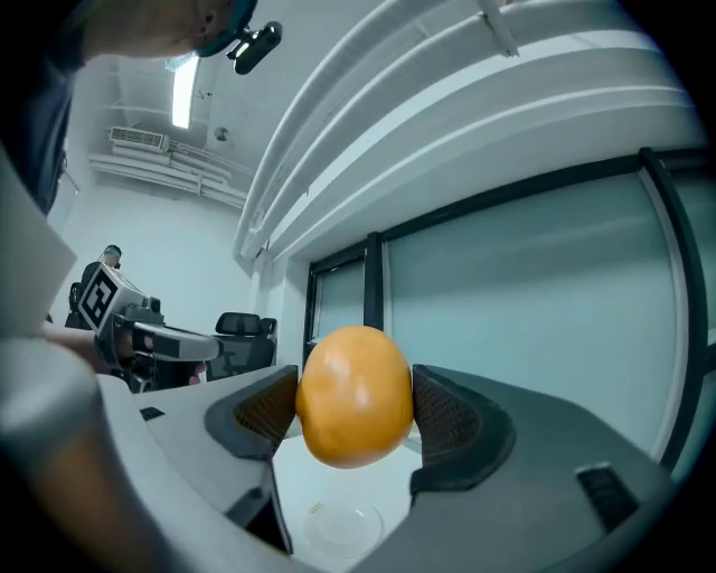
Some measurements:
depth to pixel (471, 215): 2.6 ft
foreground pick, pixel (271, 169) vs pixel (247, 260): Pixel (271, 169)
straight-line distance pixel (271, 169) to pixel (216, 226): 6.6 ft
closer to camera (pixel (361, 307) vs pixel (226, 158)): Pixel (361, 307)
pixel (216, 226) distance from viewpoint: 6.7 ft
